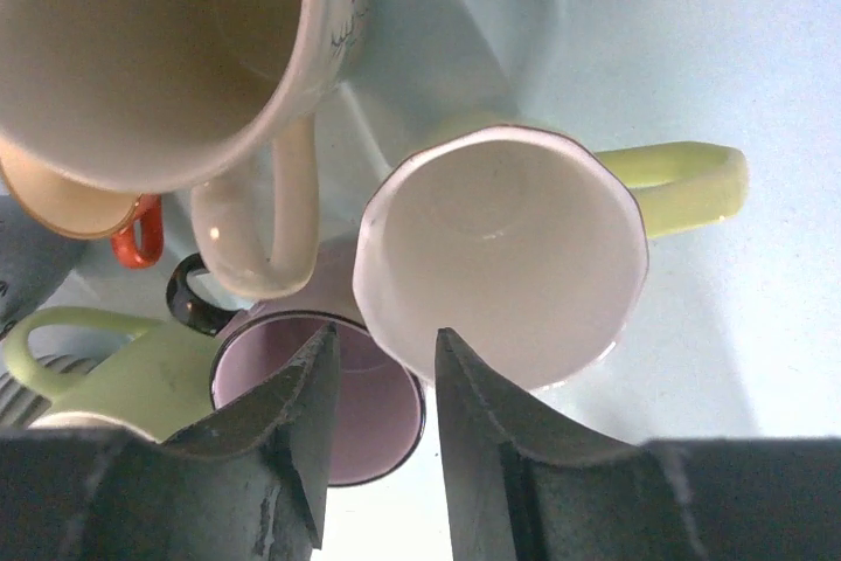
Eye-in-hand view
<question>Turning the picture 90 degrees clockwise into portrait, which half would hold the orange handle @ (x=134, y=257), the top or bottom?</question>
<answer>top</answer>
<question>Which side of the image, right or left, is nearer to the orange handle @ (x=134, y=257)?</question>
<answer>left</answer>
